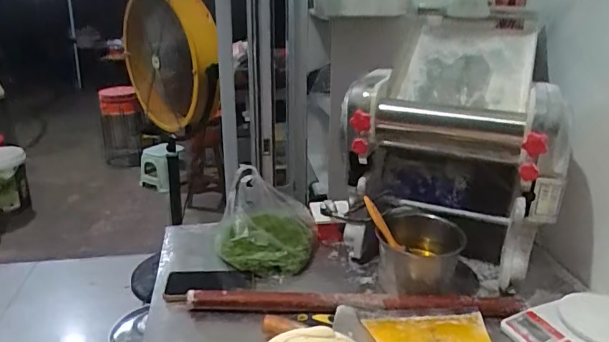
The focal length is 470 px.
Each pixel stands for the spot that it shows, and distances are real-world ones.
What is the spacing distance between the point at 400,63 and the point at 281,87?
5.973ft

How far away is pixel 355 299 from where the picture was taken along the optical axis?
0.80 meters

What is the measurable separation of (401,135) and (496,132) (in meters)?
0.16

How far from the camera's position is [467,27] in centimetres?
101.3

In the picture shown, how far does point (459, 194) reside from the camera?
93.5 cm

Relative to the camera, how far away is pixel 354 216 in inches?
36.51

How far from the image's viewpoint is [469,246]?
1129 millimetres

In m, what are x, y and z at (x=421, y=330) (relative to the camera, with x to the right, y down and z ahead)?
(0.179, 0.244, 0.722)

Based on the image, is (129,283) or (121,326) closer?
(121,326)

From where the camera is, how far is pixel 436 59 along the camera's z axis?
98.7cm

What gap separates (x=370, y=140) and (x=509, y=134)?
0.23 meters

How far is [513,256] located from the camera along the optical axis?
2.713 feet

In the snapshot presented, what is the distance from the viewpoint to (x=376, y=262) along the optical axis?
927 millimetres

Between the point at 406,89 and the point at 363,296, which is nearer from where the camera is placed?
the point at 363,296

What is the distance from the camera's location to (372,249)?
93.3 centimetres

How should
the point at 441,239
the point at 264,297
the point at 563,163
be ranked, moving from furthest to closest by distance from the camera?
the point at 441,239 > the point at 264,297 > the point at 563,163

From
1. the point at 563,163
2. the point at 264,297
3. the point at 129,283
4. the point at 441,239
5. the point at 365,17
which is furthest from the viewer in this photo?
the point at 129,283

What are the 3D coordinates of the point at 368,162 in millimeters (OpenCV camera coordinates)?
(117, -15, 865)

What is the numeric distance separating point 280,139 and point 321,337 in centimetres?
231.2

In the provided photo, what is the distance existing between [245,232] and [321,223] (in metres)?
0.17

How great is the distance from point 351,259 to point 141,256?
166.3 cm

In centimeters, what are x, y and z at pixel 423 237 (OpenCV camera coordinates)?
(22.4, 12.5, 89.4)

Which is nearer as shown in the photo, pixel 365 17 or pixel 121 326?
pixel 365 17
